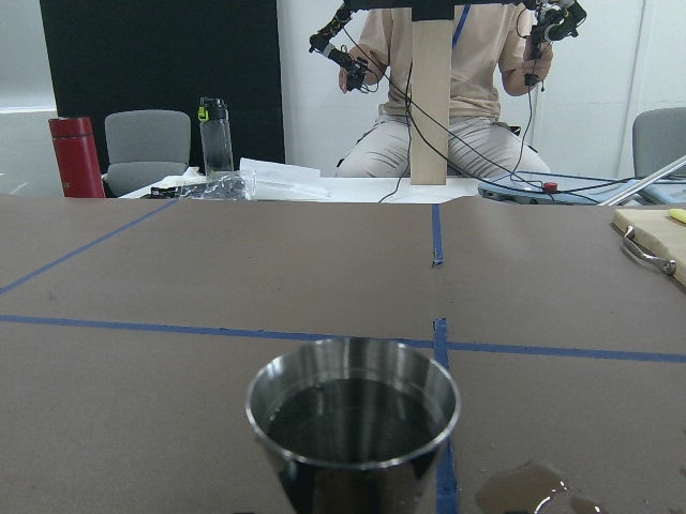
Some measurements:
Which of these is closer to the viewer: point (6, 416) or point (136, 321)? Should be point (6, 416).
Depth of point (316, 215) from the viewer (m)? 0.676 m, roughly.
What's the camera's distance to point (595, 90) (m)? It's about 2.370 m away.
